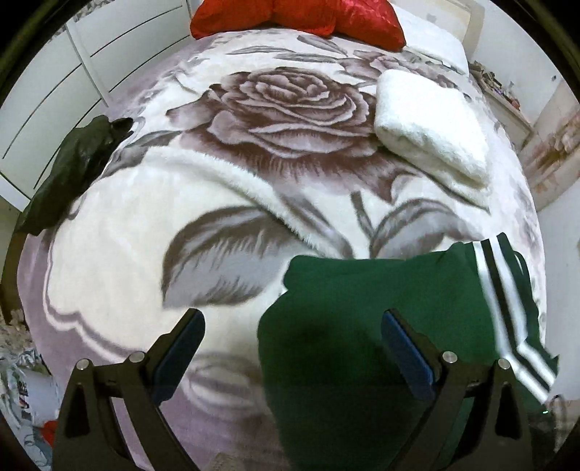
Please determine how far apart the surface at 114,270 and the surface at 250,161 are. They're about 259 mm apart.
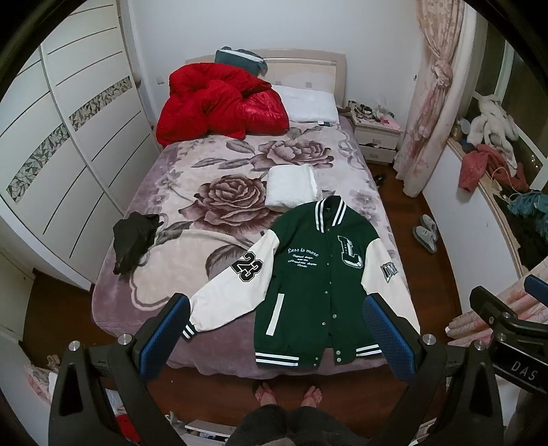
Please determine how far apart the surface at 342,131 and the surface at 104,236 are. They're about 2020 mm apart.
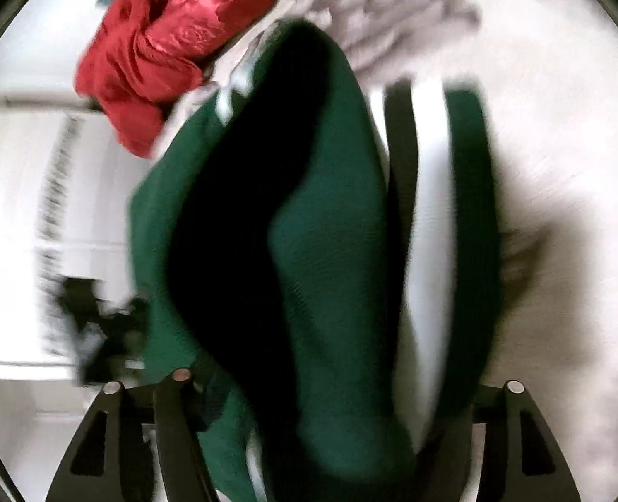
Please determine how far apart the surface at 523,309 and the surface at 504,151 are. They're about 128 mm apart.
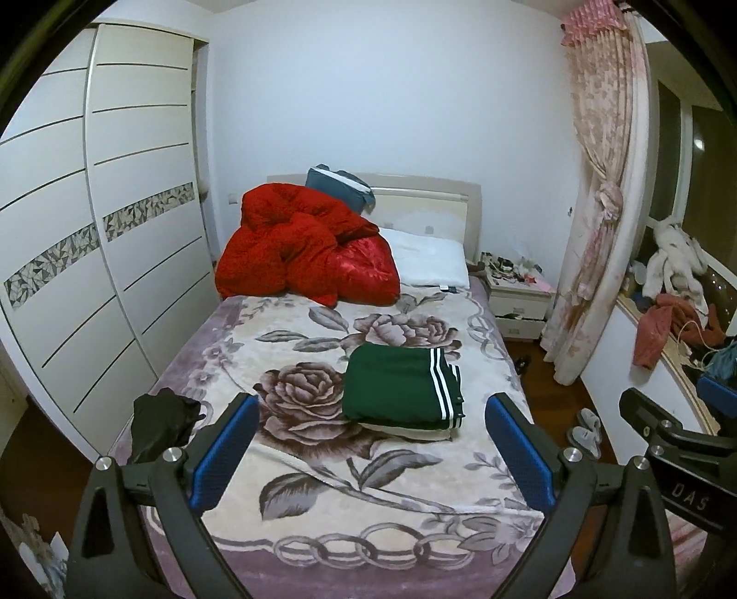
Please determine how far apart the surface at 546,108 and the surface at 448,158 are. They're about 838 mm apart.
